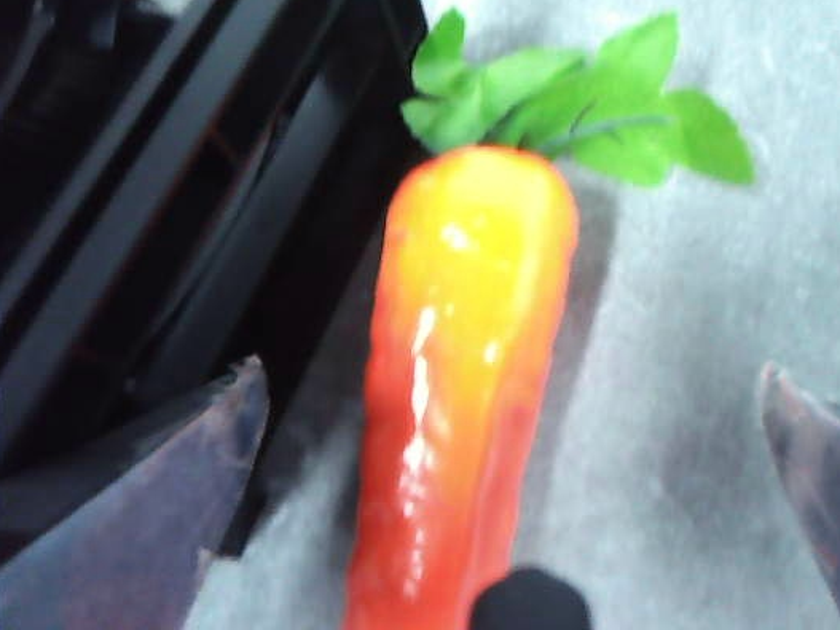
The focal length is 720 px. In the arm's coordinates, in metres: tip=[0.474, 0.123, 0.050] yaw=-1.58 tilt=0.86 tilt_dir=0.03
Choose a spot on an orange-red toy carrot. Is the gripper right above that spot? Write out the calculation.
Orange-red toy carrot: at (459, 361)
Going straight down, the gripper lands at: (517, 385)
Error right in the image ≈ -0.010 m
Error up in the image ≈ 0.003 m
Image right, in the arm's axes = (cos(yaw), sin(yaw)) = (cos(-1.58), sin(-1.58)) = (-0.009, -1.000)
Image up, in the arm's axes = (-sin(yaw), cos(yaw)) = (1.000, -0.009)
Move = error right × image right + error up × image up = -0.010 × (-0.009, -1.000) + 0.003 × (1.000, -0.009) = (0.003, 0.010) m
Goal = tip + move = (0.474, 0.123) + (0.003, 0.010) = (0.477, 0.133) m
Distance to move = √(0.003² + 0.010²) = 0.010 m
Lined up (within 0.02 m)? 0.010 < 0.02, so yes
